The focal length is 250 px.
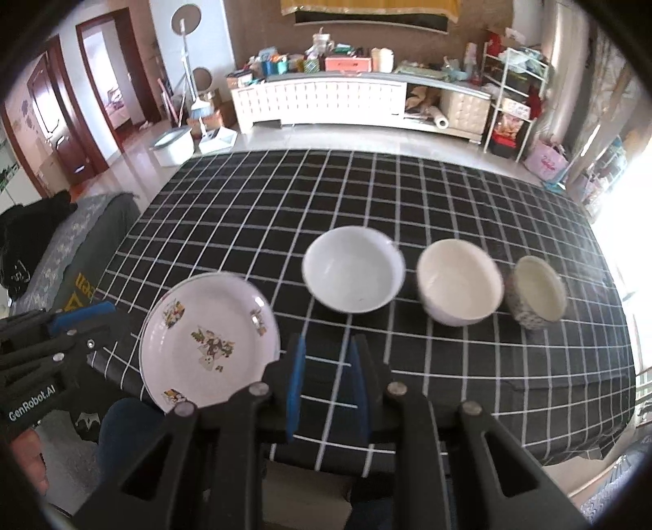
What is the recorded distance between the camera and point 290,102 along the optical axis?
4.508ft

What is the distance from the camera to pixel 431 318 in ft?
0.978

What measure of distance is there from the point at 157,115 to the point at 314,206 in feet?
11.954

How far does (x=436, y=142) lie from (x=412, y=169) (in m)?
1.254

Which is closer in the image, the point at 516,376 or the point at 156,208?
the point at 516,376

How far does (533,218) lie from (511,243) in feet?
0.437

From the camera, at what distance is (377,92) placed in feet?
4.067

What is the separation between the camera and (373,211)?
0.405 m

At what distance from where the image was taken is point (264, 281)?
0.343 meters

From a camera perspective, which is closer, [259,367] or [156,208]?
[259,367]

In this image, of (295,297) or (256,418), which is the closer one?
(256,418)

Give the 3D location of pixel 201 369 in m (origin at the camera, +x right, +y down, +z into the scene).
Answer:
(-0.152, 0.112, 0.263)

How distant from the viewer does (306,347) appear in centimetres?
28.9

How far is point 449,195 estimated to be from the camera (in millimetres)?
425

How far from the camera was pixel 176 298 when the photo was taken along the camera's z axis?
28.7 centimetres

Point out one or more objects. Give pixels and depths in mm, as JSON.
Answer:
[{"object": "cream bowl", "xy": [458, 281], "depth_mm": 298}, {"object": "white cabinet", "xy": [326, 100], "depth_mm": 1335}, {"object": "small patterned bowl", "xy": [537, 292], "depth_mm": 256}, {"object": "large white bowl", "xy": [352, 281], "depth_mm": 315}]

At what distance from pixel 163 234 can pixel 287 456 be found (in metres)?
0.443

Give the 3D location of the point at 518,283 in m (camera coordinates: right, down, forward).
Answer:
(0.243, 0.008, 0.251)
